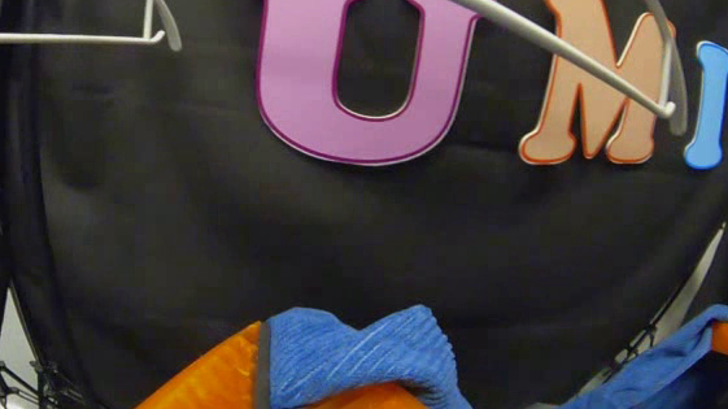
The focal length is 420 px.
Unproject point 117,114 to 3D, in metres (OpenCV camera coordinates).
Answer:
(-0.315, -0.124, 0.452)

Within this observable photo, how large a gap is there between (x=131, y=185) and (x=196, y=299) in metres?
0.22

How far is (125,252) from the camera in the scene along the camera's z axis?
52.3 centimetres

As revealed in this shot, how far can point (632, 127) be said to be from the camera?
0.57 metres

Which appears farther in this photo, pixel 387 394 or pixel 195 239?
pixel 195 239

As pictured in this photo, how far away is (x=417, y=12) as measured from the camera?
0.47 m

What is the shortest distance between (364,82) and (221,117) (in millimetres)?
187

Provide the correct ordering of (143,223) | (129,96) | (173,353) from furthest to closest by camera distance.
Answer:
(173,353) > (143,223) > (129,96)

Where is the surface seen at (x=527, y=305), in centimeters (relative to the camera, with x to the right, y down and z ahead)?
(28.3, 20.2, 65.5)

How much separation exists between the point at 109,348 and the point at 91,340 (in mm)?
36

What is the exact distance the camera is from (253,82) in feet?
1.57

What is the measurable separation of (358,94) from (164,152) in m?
0.27

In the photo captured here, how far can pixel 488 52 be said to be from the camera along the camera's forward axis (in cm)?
50.0

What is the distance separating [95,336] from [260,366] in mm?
666

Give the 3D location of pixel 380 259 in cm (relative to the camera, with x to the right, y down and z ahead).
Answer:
(2.6, 8.9, 59.5)

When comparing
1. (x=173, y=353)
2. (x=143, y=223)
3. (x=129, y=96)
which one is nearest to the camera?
(x=129, y=96)

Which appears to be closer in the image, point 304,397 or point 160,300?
point 304,397

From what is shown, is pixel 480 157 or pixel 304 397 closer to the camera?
pixel 304 397

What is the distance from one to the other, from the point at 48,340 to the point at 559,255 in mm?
915

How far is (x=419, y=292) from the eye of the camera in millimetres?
624

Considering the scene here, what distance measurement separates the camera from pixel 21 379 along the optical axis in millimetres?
571

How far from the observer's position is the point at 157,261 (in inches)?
21.18

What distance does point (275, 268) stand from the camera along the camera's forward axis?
57.6 cm
